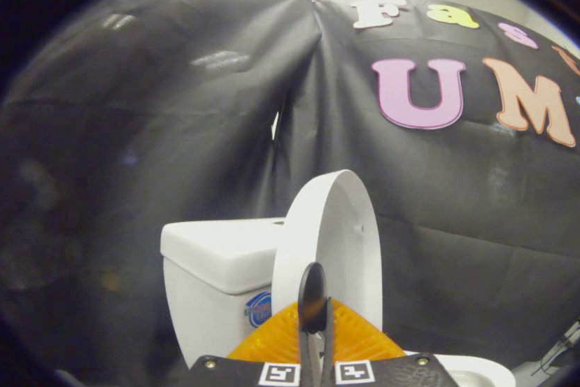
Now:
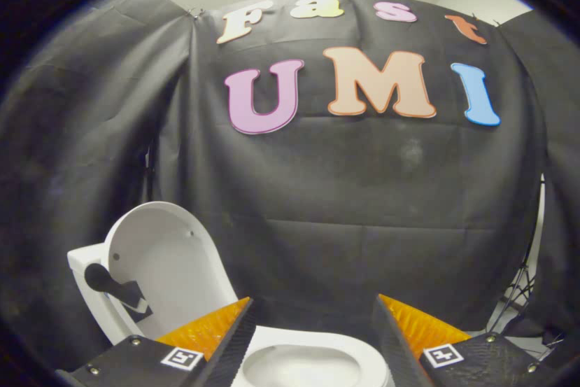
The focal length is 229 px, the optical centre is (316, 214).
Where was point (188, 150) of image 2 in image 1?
[326, 131]
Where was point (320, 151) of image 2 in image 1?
[485, 159]
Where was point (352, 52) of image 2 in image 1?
[508, 66]
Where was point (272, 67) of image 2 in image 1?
[430, 62]
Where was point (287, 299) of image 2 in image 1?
[408, 318]
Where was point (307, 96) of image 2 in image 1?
[468, 101]
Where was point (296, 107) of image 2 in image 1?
[461, 109]
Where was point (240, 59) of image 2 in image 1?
[385, 48]
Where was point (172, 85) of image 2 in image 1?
[308, 57]
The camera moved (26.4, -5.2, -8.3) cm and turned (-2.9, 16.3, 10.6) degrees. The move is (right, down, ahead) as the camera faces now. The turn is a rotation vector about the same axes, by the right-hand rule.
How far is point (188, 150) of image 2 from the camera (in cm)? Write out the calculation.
Match in image 1: (326, 131)
Lens distortion: too large to triangulate
Estimated depth ≈ 74.9 cm
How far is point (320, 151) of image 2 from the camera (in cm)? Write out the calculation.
Match in image 1: (485, 159)
Lens distortion: too large to triangulate
Estimated depth ≈ 68.3 cm
